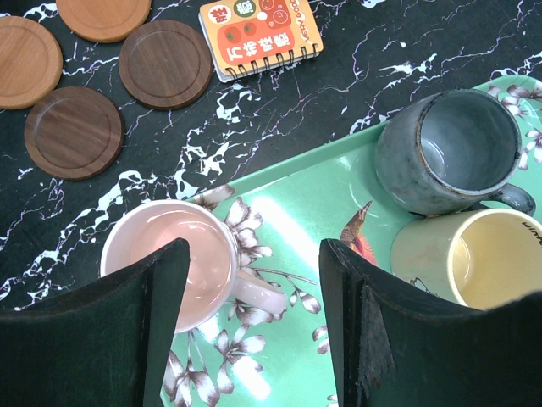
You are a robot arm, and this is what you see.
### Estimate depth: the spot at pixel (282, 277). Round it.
Around 0.31 m

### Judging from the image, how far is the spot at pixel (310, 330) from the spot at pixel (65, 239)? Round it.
Around 0.24 m

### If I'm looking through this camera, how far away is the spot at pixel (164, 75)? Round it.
Around 0.32 m

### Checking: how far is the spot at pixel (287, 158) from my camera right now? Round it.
Around 0.32 m

